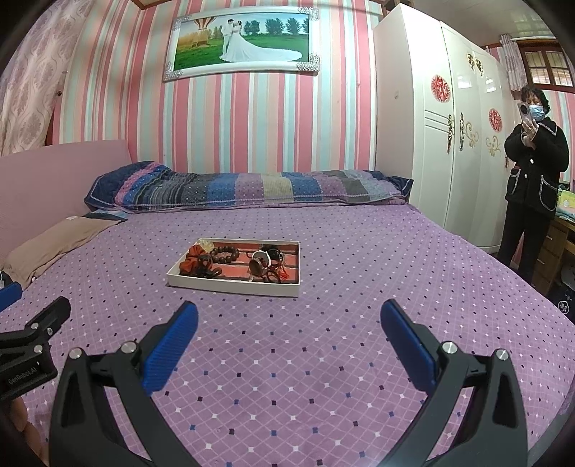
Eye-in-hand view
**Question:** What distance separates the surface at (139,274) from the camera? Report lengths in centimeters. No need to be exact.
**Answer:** 54 cm

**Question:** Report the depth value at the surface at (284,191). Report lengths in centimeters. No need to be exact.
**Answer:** 125 cm

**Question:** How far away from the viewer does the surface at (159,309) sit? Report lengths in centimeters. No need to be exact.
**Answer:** 42 cm

